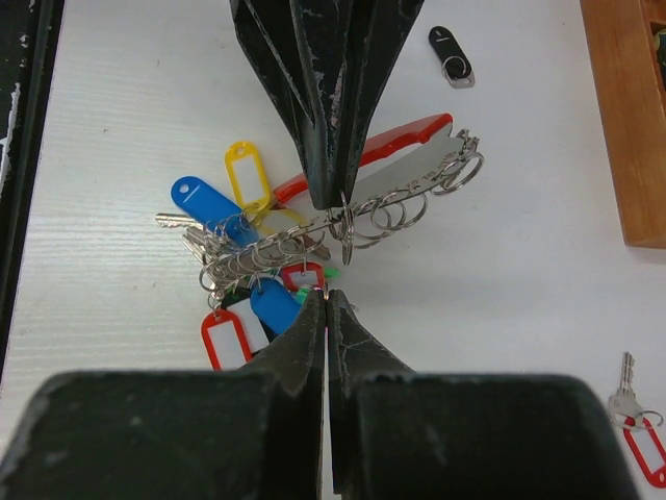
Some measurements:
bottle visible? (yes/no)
No
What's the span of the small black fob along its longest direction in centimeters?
5.4cm or so.
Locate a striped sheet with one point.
I can't find the striped sheet in this picture.
